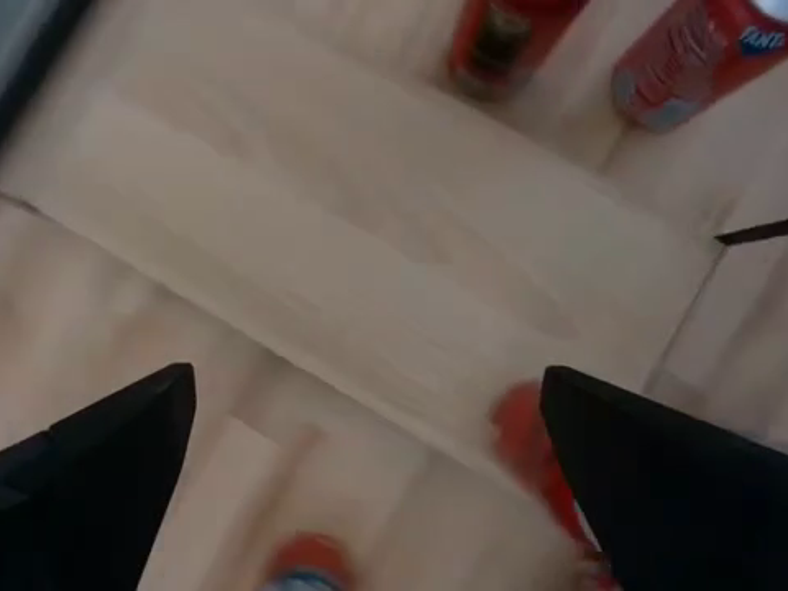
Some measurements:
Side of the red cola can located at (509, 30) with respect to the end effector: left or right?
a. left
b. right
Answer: b
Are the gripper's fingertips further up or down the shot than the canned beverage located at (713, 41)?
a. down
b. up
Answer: a
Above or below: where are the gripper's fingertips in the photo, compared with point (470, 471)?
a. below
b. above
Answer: b
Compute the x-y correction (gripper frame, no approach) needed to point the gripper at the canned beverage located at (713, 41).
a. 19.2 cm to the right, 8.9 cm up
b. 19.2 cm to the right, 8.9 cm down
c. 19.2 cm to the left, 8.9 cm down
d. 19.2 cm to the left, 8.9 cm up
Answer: a
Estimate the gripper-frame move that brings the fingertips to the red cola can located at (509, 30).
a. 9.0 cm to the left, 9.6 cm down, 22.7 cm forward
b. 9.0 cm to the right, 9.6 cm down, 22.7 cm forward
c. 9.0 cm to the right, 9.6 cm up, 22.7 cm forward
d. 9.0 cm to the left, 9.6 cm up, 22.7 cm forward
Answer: c
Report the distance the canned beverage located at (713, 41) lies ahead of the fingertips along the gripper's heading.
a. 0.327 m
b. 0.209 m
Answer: b
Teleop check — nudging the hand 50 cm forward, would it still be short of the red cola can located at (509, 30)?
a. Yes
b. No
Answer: b
